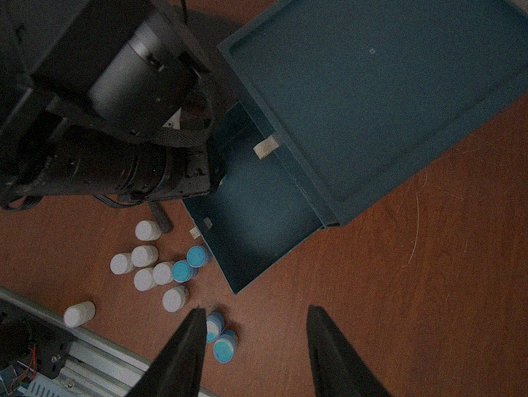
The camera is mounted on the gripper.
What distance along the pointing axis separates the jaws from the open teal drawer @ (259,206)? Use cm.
Around 23.1 cm

